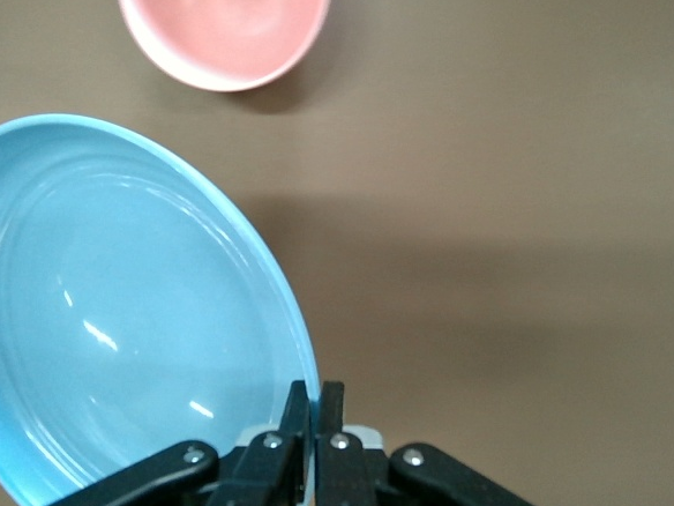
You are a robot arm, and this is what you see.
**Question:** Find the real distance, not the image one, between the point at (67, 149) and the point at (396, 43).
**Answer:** roughly 24.9 cm

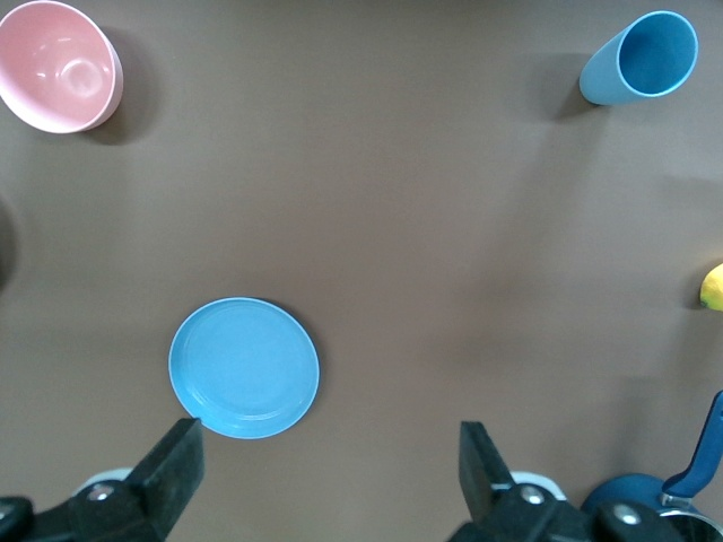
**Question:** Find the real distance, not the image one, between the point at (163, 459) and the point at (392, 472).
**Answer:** roughly 56.2 cm

